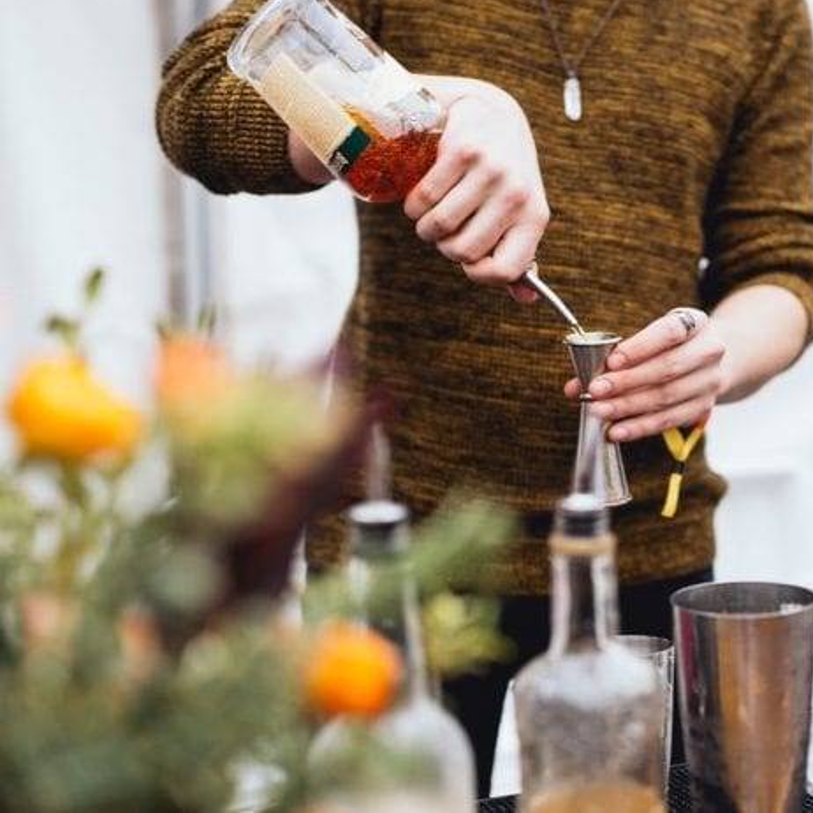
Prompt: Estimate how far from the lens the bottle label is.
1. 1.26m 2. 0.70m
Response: 1.

